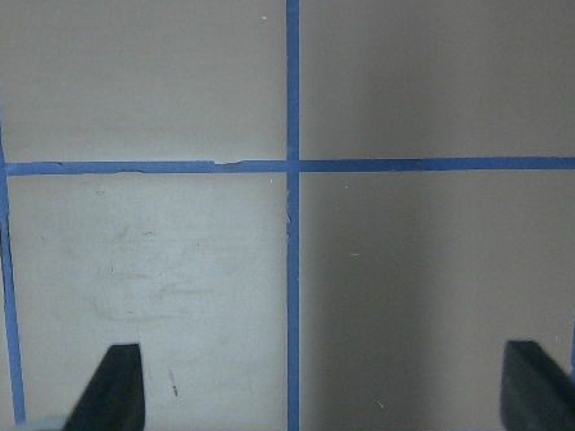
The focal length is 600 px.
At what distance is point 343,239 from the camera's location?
49.1 centimetres

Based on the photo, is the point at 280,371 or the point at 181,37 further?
the point at 280,371

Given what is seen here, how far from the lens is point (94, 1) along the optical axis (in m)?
0.458

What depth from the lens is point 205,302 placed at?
0.502 m

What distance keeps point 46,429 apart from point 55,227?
1.351ft

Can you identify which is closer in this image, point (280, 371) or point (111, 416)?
point (111, 416)

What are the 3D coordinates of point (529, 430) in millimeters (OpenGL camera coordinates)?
(52, -46, -129)

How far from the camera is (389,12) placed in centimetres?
45.8

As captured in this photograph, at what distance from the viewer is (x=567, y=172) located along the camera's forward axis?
18.89 inches

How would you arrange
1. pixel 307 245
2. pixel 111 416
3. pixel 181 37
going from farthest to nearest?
pixel 307 245 > pixel 181 37 > pixel 111 416

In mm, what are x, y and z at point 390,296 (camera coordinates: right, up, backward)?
(86, -68, -500)

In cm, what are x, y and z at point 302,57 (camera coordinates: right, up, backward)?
(1.1, 12.3, -46.4)

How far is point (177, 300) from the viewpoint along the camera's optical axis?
1.647 ft

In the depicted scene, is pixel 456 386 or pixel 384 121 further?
pixel 456 386

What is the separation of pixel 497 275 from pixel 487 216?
0.166ft

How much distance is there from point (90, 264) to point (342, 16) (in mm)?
285

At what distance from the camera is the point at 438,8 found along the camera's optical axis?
1.501ft

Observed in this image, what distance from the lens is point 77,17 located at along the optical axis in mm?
460

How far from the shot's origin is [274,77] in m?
0.468

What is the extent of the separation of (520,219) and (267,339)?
0.229 m

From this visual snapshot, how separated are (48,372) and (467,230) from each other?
374 mm

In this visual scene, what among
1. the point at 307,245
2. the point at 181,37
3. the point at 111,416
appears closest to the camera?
the point at 111,416

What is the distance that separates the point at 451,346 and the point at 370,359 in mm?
68
